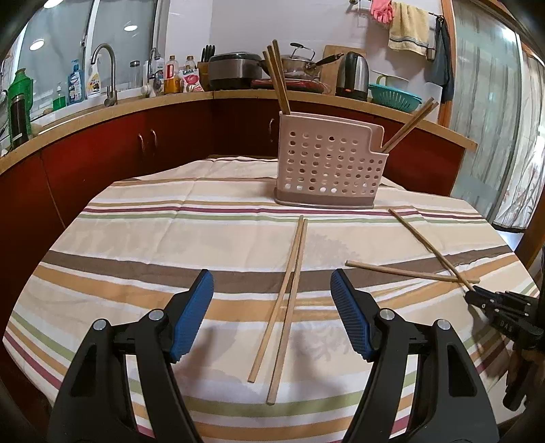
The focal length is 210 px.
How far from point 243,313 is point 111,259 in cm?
19.1

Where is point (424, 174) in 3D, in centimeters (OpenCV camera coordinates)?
(55.3, -16.5, 61.2)

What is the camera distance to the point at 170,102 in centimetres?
64.7

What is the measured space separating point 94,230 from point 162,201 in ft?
0.456

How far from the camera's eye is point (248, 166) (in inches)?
20.42

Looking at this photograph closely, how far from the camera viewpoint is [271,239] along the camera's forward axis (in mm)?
274

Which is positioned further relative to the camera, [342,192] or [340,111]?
[340,111]

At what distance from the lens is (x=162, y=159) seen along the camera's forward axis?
0.727 metres

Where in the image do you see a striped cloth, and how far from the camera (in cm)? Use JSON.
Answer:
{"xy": [170, 239], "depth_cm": 26.0}

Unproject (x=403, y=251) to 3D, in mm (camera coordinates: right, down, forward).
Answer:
(190, 46, 261)

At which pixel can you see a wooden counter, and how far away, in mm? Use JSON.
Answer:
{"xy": [136, 106], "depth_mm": 522}

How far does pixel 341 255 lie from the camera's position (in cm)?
25.5

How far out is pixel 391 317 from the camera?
0.072m

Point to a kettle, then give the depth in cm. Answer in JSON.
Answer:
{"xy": [352, 73], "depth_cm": 66.3}

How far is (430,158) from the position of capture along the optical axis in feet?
1.875

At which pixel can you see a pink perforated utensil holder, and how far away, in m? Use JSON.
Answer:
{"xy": [329, 166], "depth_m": 0.308}

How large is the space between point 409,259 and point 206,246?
0.278 m

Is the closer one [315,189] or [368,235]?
[368,235]

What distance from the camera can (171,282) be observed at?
203mm

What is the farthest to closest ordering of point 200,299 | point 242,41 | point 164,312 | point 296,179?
point 242,41 → point 296,179 → point 200,299 → point 164,312

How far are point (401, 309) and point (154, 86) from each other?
1412 mm
